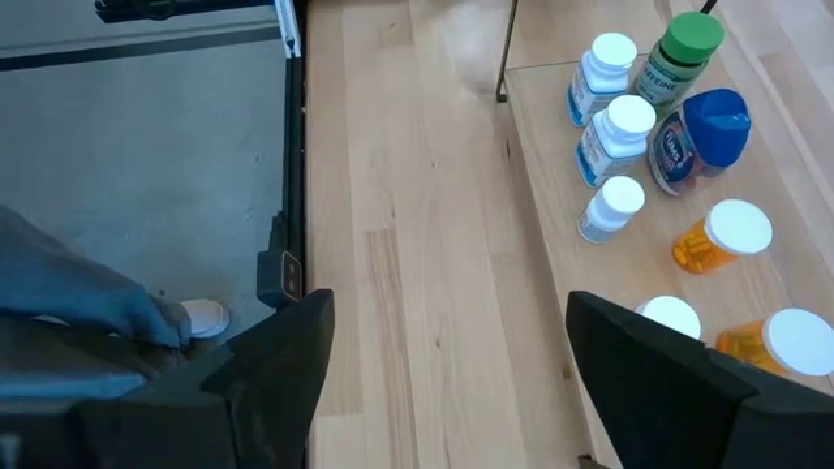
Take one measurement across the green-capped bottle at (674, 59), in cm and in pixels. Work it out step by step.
Actual span: about 4.7 cm
Opposite edges: (654, 46), (698, 75)
Span in pixels = sqrt((698 - 654)^2 + (75 - 46)^2) = 53 px
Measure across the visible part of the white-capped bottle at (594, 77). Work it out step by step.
Actual span: about 4.9 cm
Opposite edges: (576, 71), (625, 89)
Span in pixels = sqrt((625 - 576)^2 + (89 - 71)^2) = 52 px
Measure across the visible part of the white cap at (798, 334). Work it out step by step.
Actual span: about 4.5 cm
Opposite edges: (798, 309), (798, 373)
Span in pixels = 373 - 309 = 64 px
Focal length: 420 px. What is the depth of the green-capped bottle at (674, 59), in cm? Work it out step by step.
Depth = focal length * actual span / span in pixels = 420 * 4.7 / 53 = 37.2 cm
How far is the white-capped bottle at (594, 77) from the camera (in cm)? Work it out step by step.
Depth = focal length * actual span / span in pixels = 420 * 4.9 / 52 = 39.6 cm
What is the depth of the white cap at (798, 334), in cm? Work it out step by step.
Depth = focal length * actual span / span in pixels = 420 * 4.5 / 64 = 29.5 cm
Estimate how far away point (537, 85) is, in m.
0.471
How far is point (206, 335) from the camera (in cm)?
124.2
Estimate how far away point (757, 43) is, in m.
0.531
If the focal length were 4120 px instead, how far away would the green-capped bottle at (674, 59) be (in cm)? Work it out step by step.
Depth = focal length * actual span / span in pixels = 4120 * 4.7 / 53 = 365.4 cm
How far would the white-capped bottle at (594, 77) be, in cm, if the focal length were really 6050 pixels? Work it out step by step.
Depth = focal length * actual span / span in pixels = 6050 * 4.9 / 52 = 570.1 cm
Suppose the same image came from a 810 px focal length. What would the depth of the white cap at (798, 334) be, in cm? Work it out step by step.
Depth = focal length * actual span / span in pixels = 810 * 4.5 / 64 = 57.0 cm
